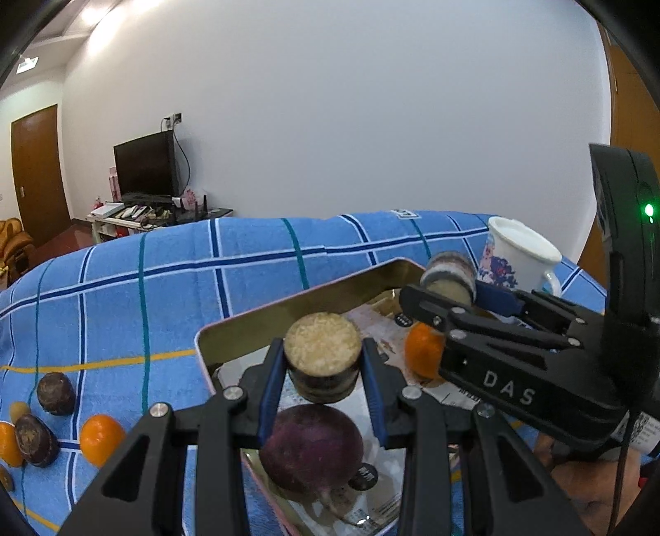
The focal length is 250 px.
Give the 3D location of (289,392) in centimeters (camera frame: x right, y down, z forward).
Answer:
(-2.3, 7.6, 16.2)

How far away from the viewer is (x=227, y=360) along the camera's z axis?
0.574 feet

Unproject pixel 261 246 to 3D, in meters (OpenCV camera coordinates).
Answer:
(-0.059, -0.035, 0.237)

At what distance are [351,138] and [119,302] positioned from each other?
113.5cm

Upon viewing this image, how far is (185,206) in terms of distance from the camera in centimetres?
127.5

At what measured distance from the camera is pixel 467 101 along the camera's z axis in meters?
0.745

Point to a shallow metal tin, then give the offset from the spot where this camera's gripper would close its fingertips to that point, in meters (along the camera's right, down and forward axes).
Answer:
(297, 297), offset (-0.018, -0.024, 0.052)

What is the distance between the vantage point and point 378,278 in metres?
0.237

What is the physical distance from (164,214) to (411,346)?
156.7 centimetres

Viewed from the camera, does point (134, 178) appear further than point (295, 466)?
Yes

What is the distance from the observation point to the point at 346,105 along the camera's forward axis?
942mm

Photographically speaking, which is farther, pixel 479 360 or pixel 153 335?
pixel 153 335

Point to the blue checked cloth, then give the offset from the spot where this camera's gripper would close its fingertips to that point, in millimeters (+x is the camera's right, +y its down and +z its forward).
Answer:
[165,280], offset (-145, -36, 70)

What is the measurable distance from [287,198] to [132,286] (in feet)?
3.906

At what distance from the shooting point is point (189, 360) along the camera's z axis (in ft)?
0.574

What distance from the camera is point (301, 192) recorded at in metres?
1.248

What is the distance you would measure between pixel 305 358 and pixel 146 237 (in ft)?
0.727

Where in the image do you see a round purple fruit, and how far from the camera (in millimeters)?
[311, 447], 93 millimeters

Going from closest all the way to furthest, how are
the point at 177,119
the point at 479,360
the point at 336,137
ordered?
the point at 479,360 < the point at 336,137 < the point at 177,119

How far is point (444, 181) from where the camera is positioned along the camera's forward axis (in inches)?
38.88
